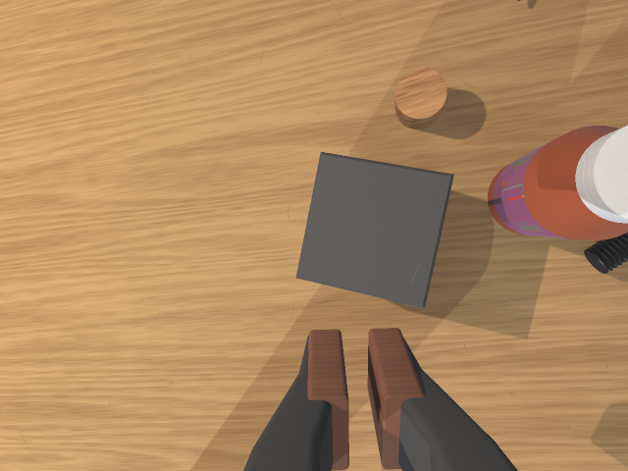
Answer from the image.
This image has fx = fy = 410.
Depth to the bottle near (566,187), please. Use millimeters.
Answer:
140 millimeters.
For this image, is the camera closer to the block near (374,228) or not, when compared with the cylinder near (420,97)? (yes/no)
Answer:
Yes.
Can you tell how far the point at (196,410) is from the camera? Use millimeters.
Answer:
The depth is 277 millimeters.
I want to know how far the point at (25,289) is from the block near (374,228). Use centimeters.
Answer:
Around 27.2 centimeters, point to point.
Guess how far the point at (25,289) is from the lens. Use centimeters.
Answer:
The depth is 30.3 centimeters.
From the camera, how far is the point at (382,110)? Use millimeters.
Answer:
Roughly 246 millimeters.
